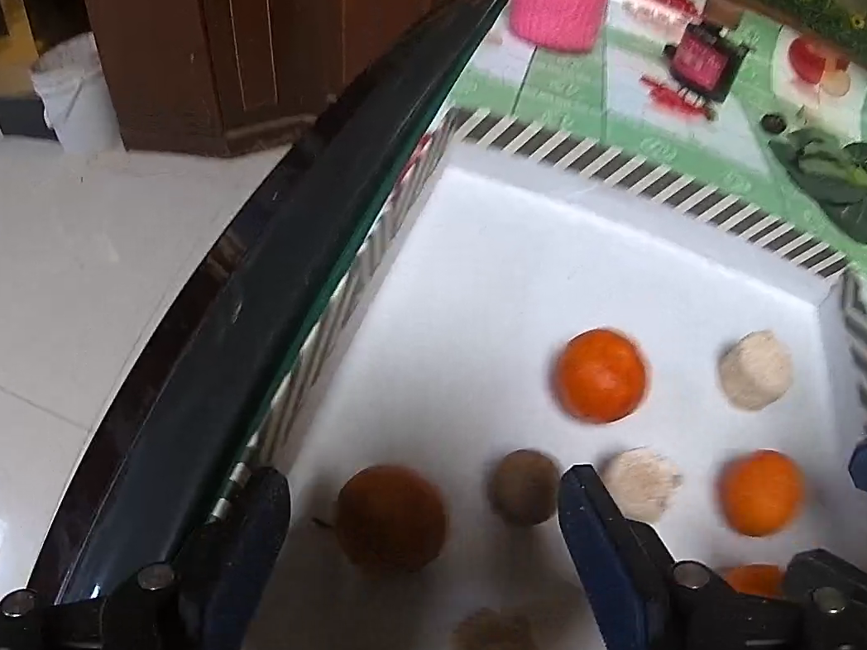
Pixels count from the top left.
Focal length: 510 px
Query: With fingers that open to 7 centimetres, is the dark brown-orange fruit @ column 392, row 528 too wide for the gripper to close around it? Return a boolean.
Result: false
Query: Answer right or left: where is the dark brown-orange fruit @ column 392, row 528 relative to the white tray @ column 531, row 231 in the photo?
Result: left
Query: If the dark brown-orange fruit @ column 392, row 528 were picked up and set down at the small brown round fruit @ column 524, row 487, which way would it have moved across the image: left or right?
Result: right
